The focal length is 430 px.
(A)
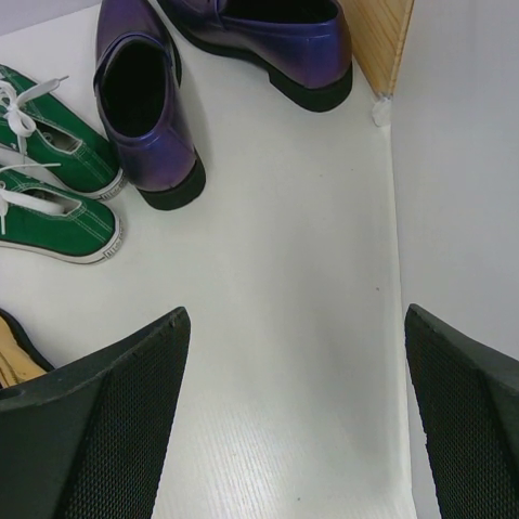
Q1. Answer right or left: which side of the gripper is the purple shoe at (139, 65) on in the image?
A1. left

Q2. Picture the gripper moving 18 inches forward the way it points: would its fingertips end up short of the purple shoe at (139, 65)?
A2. no

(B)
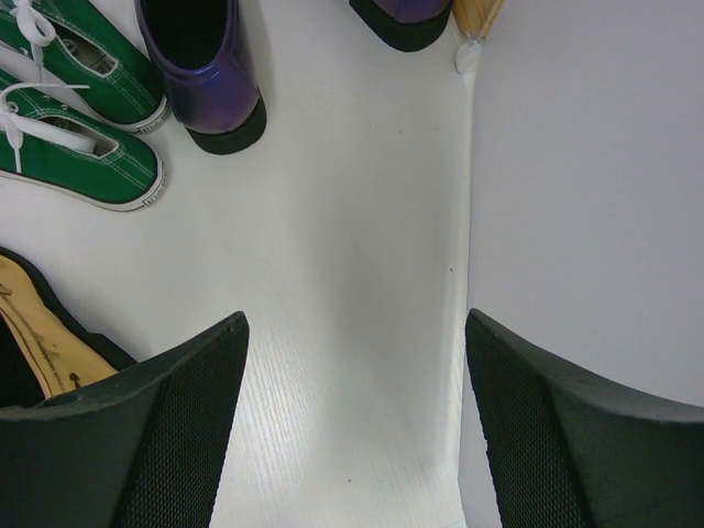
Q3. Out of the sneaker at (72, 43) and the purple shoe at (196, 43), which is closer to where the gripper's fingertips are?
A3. the purple shoe

